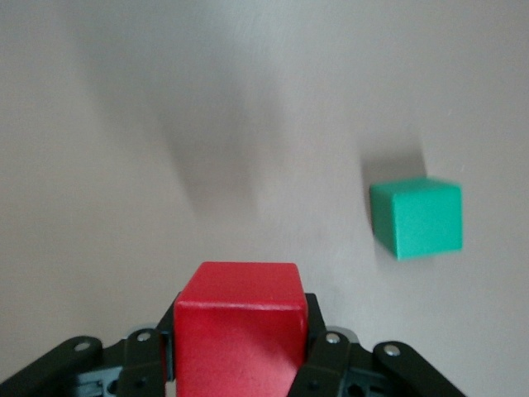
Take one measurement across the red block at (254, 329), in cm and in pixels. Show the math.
Real span ≈ 4.8 cm
Edge pixels: (174, 329), (307, 329)
Span in the image = 307 − 174 = 133 px
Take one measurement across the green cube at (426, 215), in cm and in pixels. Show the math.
Real span ≈ 6.5 cm
Edge pixels: (373, 223), (461, 211)
Span in the image = √((461 − 373)² + (223 − 211)²) = 89 px
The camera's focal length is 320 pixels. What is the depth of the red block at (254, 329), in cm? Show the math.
Distance = focal length × real span / span in the image = 320 × 4.8 / 133 = 11.5 cm
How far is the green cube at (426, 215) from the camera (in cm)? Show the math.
Distance = focal length × real span / span in the image = 320 × 6.5 / 89 = 23.4 cm
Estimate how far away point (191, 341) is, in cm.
11.5
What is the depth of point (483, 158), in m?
0.262
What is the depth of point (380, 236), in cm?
26.0
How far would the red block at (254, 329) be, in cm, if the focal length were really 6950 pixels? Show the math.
Distance = focal length × real span / span in the image = 6950 × 4.8 / 133 = 250.8 cm
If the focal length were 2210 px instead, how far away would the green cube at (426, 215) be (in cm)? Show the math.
Distance = focal length × real span / span in the image = 2210 × 6.5 / 89 = 161.4 cm
